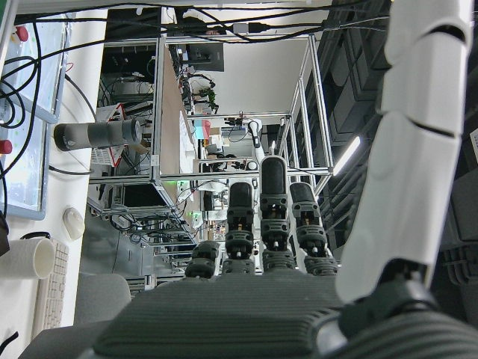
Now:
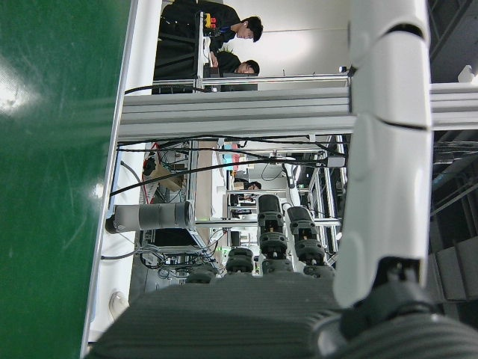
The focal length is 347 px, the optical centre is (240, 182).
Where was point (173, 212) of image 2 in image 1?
[121, 129]
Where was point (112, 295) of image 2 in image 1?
[65, 209]
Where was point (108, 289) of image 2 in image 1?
[61, 203]
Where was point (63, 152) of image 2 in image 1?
out of view
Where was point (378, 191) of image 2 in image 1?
moved
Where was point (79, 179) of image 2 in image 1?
out of view
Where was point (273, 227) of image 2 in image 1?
moved
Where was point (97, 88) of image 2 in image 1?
out of view
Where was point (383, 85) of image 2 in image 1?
moved
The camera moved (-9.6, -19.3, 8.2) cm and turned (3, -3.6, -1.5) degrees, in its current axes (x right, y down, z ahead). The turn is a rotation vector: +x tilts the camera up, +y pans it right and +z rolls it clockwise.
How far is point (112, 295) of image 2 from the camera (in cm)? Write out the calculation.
Same point in image 1: (65, 209)
Lens distortion: small
With the camera's turn undone = (65, 209) rotated by (-3, 3.6, 1.5) degrees = (90, 222)
Parallax in y = 222 - 295 = -73 px
Pixels from centre = 222 - 182 = 40 px
Depth = (focal length * move down - pixels from centre * move ahead) / parallax = (347 * (-19.3) - 40 * 8.2) / (-73) = (-6697.1 - 328) / (-73) = -7025.1 / (-73) = 96.2 cm
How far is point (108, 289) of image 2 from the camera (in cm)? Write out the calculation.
Same point in image 1: (61, 203)
Lens distortion: small
With the camera's turn undone = (61, 203) rotated by (-3, 3.6, 1.5) degrees = (86, 216)
Parallax in y = 216 - 289 = -73 px
Pixels from centre = 216 - 182 = 34 px
Depth = (focal length * move down - pixels from centre * move ahead) / parallax = (347 * (-19.3) - 34 * 8.2) / (-73) = (-6697.1 - 278.8) / (-73) = -6975.9 / (-73) = 95.6 cm
